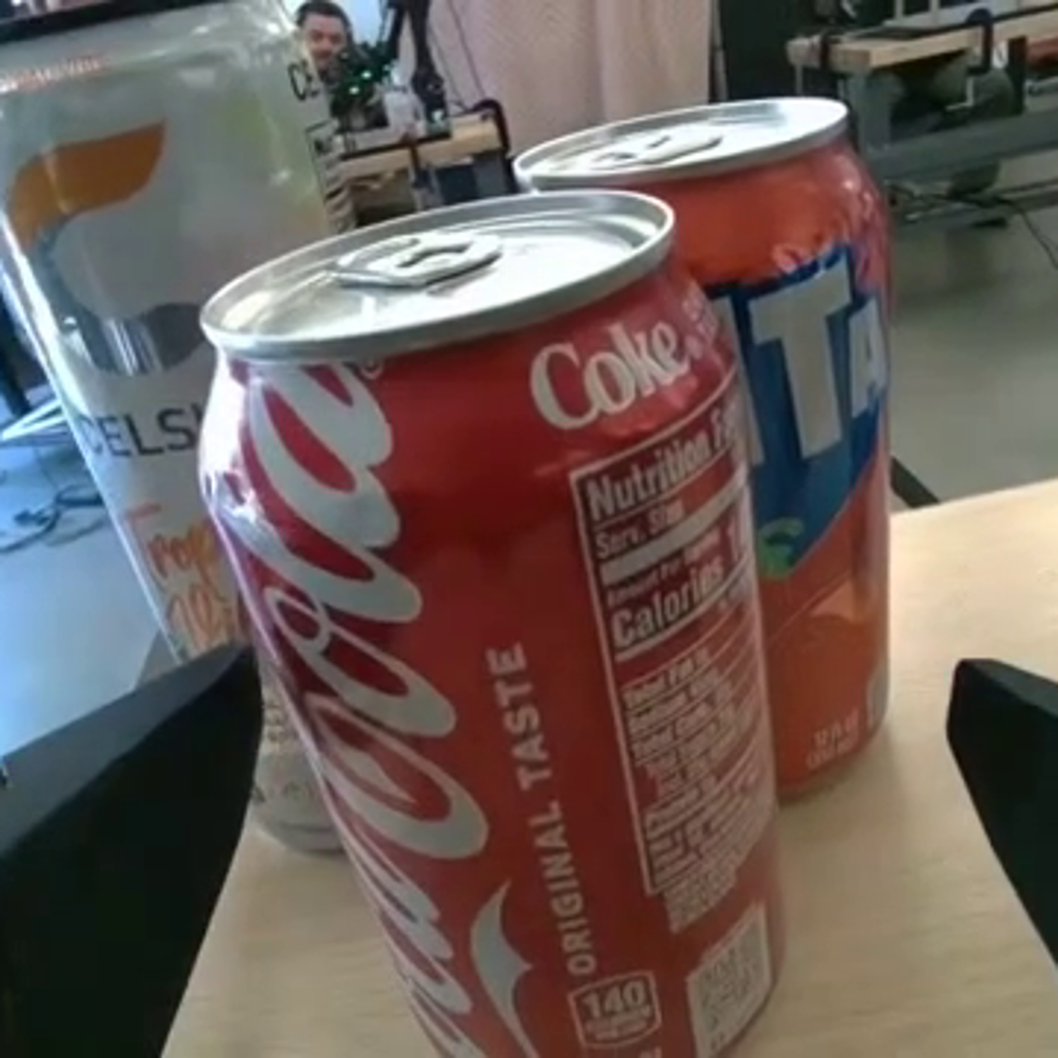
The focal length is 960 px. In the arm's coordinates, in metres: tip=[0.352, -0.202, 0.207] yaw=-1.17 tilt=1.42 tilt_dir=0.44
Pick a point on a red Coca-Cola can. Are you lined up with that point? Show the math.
Red Coca-Cola can: pixel (477, 415)
Going straight down, the gripper lands at: (628, 695)
Gap right in the picture ≈ -0.007 m
Gap up in the picture ≈ -0.004 m
Picture right, in the arm's axes = (cos(yaw), sin(yaw)) = (cos(-1.17), sin(-1.17)) = (0.390, -0.921)
Picture up, in the arm's axes = (-sin(yaw), cos(yaw)) = (0.921, 0.390)
Move = gap right × picture right + gap up × picture up = -0.007 × (0.390, -0.921) + (-0.004) × (0.921, 0.390) = (-0.006, 0.005) m
Goal = tip + move = (0.352, -0.202) + (-0.006, 0.005) = (0.346, -0.197) m
Length of the move = √((-0.006)² + 0.005²) = 0.008 m
Lined up (within 0.02 m)? 0.008 < 0.02, so yes
